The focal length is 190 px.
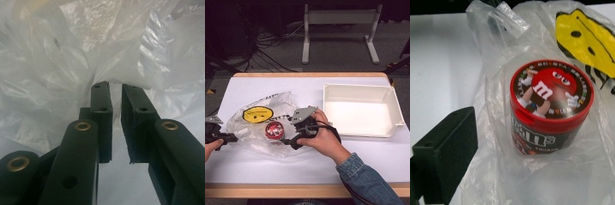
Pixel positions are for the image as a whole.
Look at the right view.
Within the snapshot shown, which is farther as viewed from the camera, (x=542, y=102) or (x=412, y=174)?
(x=542, y=102)

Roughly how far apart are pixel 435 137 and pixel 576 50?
0.547 feet

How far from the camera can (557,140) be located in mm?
141

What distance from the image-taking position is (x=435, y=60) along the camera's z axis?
27.3 centimetres

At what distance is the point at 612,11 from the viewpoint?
357 millimetres

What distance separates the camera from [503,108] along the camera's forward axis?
219 mm

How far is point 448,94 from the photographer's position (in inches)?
9.25

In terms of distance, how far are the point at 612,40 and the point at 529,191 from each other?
0.629 feet

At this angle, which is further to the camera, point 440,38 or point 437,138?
point 440,38

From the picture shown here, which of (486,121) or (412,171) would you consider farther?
(486,121)

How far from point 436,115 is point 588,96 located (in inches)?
6.51

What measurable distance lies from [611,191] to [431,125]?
0.628 ft

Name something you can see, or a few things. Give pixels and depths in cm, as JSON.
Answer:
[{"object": "candy tub", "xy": [550, 107], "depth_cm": 12.7}]

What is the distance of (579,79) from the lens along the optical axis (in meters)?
0.141

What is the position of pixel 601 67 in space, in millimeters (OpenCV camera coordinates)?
(92, -36, 182)

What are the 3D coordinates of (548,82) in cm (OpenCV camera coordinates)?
(2.8, -1.5, 13.8)

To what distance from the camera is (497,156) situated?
0.184m

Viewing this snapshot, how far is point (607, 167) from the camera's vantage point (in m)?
0.173
